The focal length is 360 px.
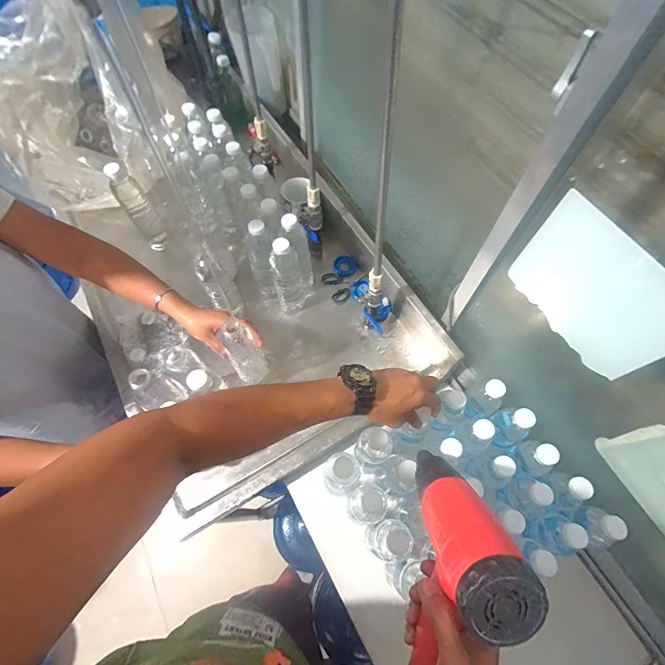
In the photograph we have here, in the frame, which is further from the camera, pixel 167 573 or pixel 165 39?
pixel 167 573

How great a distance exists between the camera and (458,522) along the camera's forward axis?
344 mm

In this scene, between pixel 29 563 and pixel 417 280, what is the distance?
0.80 m

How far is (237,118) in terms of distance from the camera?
1.11 m

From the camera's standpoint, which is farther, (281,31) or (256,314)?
(281,31)

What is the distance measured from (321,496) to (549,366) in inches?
19.55

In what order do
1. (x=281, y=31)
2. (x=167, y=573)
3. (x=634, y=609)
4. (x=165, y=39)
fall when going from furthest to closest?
1. (x=167, y=573)
2. (x=165, y=39)
3. (x=281, y=31)
4. (x=634, y=609)

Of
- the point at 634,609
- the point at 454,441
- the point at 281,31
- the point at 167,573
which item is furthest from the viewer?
the point at 167,573

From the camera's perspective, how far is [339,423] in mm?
748

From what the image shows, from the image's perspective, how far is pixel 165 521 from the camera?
58.79 inches

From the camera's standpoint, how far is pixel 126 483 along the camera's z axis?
0.31 meters

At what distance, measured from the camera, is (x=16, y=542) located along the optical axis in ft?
0.79

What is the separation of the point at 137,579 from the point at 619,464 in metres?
1.67

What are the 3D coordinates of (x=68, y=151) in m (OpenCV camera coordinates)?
(-0.710, -0.487, 1.011)

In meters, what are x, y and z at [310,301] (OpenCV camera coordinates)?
(-0.052, -0.073, 0.886)

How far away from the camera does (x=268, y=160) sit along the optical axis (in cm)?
95.9

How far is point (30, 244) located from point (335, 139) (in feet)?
2.38

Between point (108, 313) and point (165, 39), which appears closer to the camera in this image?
point (108, 313)

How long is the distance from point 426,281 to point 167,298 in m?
0.55

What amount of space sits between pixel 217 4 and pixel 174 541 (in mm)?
2025

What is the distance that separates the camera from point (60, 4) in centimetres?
83.3

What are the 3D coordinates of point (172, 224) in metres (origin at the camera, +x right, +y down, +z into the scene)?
(-0.417, -0.282, 0.970)

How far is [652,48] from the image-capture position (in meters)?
0.31
